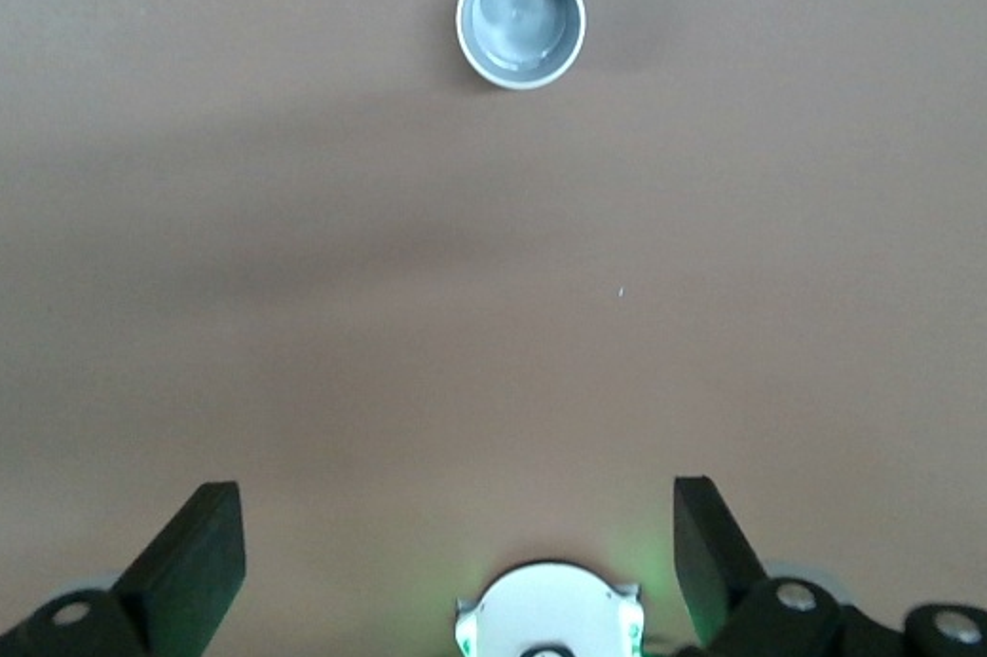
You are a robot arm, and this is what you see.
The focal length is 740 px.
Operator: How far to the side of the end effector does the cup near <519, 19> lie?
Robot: 2 cm right
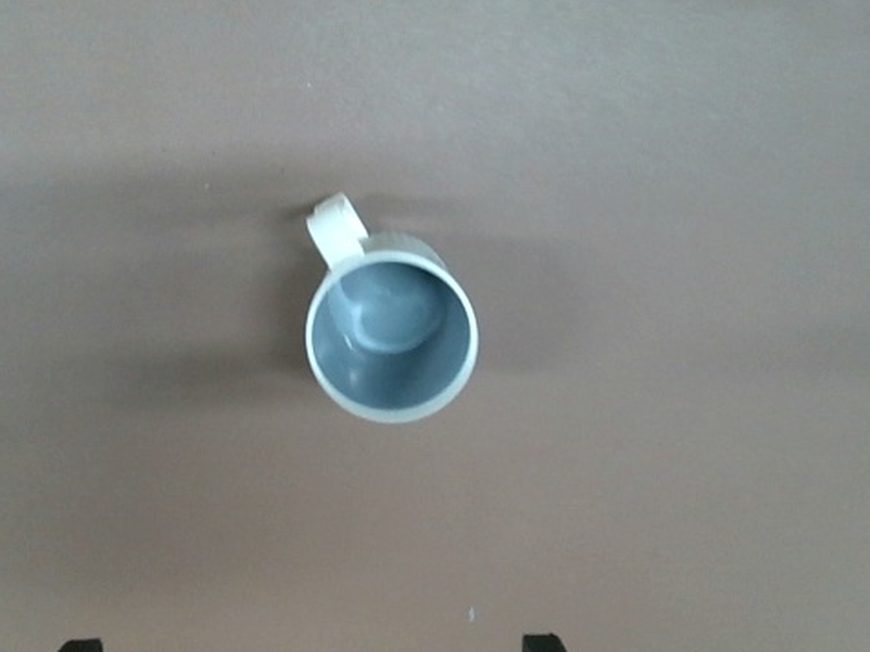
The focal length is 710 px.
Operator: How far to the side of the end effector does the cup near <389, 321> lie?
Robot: 3 cm right
